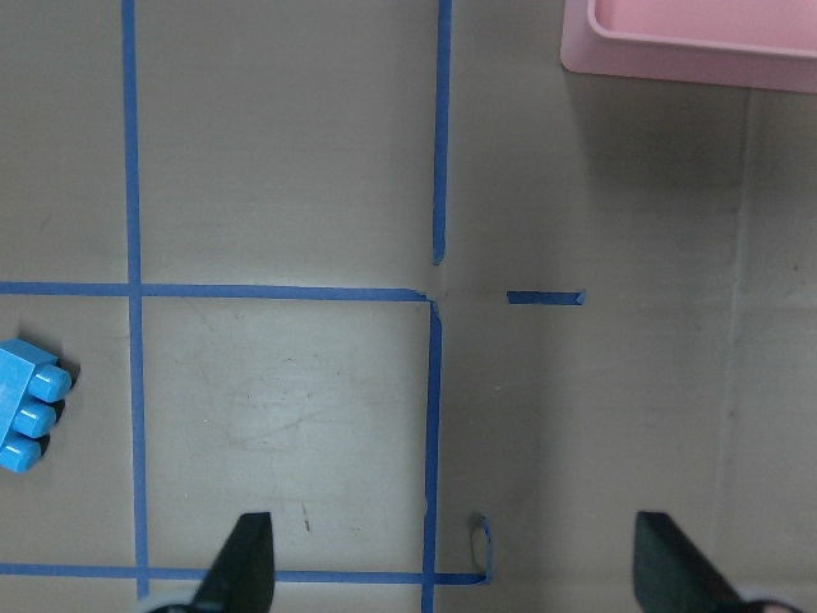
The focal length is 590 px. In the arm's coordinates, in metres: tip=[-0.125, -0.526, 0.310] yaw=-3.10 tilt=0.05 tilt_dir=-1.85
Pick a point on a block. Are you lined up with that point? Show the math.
Block: pixel (32, 379)
Going straight down, the gripper lands at: (424, 354)
Error right in the image ≈ -0.300 m
Error up in the image ≈ -0.011 m
Image right, in the arm's axes = (cos(yaw), sin(yaw)) = (cos(-3.10), sin(-3.10)) = (-0.999, -0.042)
Image up, in the arm's axes = (-sin(yaw), cos(yaw)) = (0.042, -0.999)
Move = error right × image right + error up × image up = -0.300 × (-0.999, -0.042) + (-0.011) × (0.042, -0.999) = (0.299, 0.024) m
Target = tip + move = (-0.125, -0.526) + (0.299, 0.024) = (0.174, -0.502) m
Distance to move = √(0.299² + 0.024²) = 0.300 m
Lined up (within 0.02 m)? 0.300 ≥ 0.02, so no
